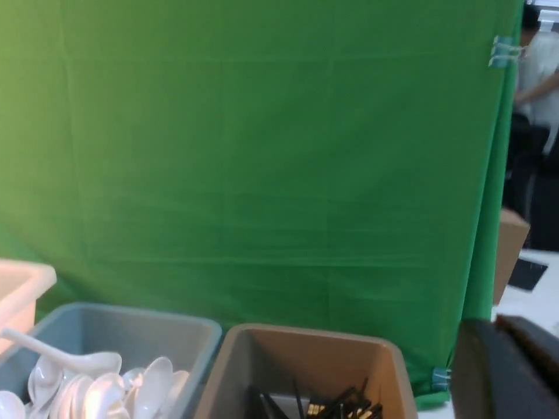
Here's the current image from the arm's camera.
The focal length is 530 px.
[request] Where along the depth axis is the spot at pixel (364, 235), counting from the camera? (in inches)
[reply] 26.0 in
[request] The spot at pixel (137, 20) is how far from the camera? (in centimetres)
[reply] 59.9 cm
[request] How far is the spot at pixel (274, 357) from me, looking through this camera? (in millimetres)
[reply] 701 mm
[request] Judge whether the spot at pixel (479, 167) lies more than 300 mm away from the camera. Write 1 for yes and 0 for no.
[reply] 1
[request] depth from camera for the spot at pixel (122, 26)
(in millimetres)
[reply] 603 mm
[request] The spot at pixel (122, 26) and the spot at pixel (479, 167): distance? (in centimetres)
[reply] 43.9 cm
